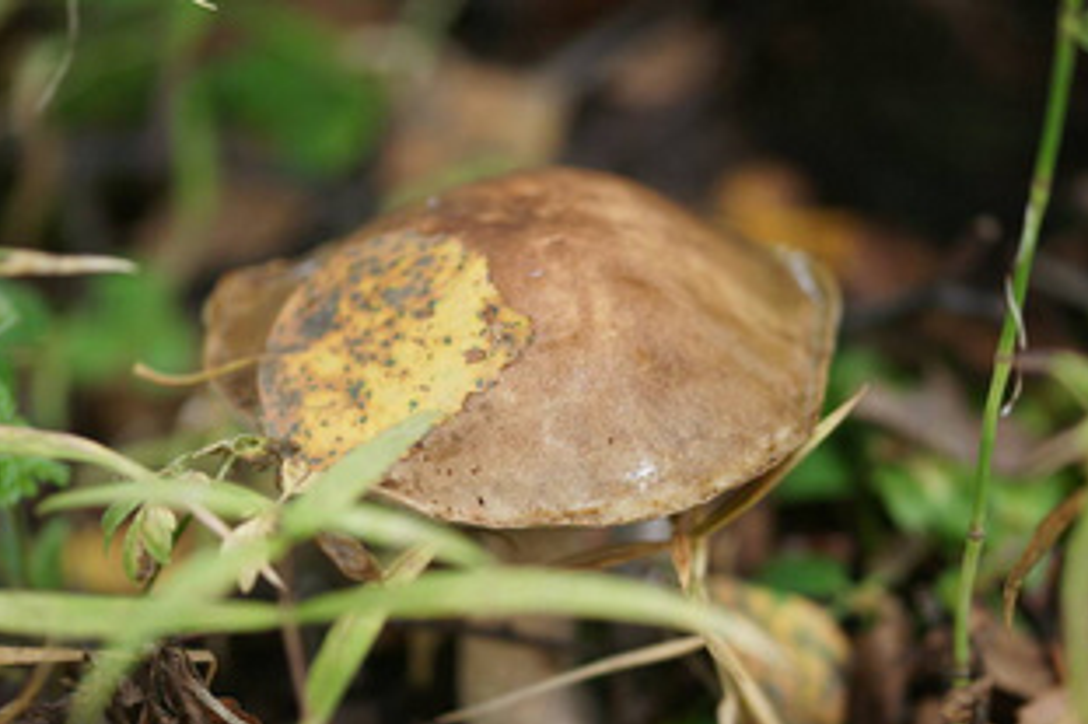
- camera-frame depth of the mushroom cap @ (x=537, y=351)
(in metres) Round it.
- 0.25 metres, roughly.
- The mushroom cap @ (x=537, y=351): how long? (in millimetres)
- Estimated 91 millimetres.
